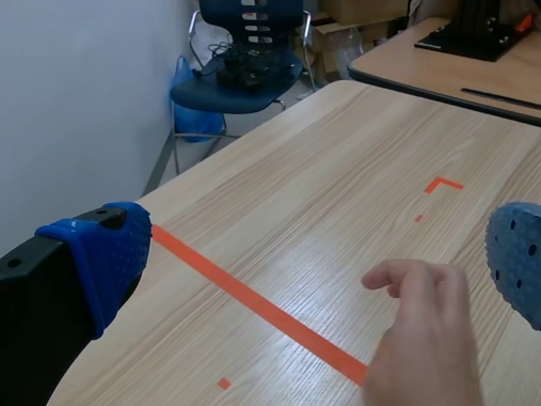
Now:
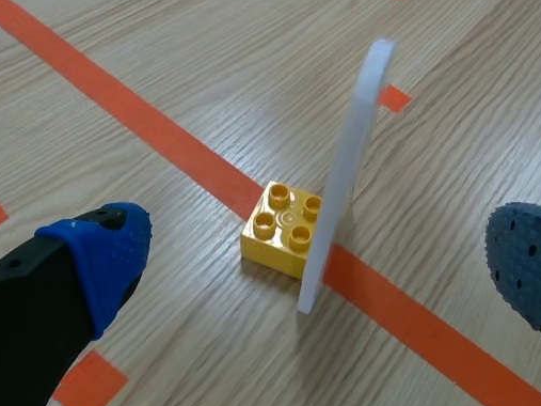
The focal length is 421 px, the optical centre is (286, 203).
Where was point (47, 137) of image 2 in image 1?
[239, 337]
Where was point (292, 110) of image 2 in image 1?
[365, 307]
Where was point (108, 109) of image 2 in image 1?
[266, 317]
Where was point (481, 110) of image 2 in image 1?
[477, 294]
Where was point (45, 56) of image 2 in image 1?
[227, 288]
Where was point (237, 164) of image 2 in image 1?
[339, 344]
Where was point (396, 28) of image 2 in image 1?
[419, 243]
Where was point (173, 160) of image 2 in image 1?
[306, 345]
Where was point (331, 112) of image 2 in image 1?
[386, 306]
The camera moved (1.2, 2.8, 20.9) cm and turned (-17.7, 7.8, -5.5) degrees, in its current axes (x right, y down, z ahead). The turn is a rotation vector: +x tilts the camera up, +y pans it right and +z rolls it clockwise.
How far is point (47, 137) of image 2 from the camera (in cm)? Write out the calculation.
In image 1: (239, 337)
Lens distortion: small
Corrected for the turn = (239, 337) rotated by (17.7, -7.8, 5.5) degrees = (177, 197)
Shift in x = 177 - 47 = 130 px
Pixels from centre = 177 - 286 = -109 px
Depth = (focal length * move right - pixels from centre * move ahead) / shift = (421 * 1.2 - (-109) * 20.9) / 130 = (505.2 - (-2278.1)) / 130 = 2783.3 / 130 = 21.4 cm
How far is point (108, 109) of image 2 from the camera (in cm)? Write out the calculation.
In image 1: (266, 317)
Lens distortion: small
Corrected for the turn = (266, 317) rotated by (17.7, -7.8, 5.5) degrees = (205, 180)
Shift in x = 205 - 108 = 97 px
Pixels from centre = 205 - 286 = -81 px
Depth = (focal length * move right - pixels from centre * move ahead) / shift = (421 * 1.2 - (-81) * 20.9) / 97 = (505.2 - (-1692.9)) / 97 = 2198.1 / 97 = 22.7 cm
